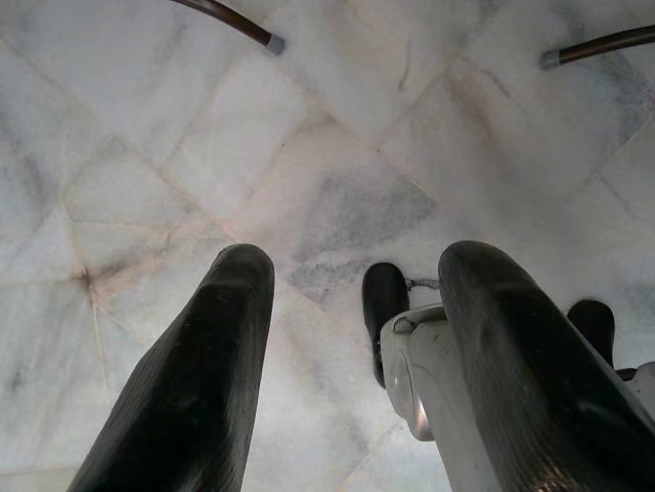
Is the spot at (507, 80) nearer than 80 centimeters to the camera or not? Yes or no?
Yes.
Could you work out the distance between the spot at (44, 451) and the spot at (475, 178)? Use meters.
0.843 meters.
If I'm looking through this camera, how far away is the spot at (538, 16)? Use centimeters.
64.0 centimeters.
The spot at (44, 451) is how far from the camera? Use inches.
27.7 inches.
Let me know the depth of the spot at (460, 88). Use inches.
25.5 inches.
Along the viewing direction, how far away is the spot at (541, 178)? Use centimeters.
63.9 centimeters.
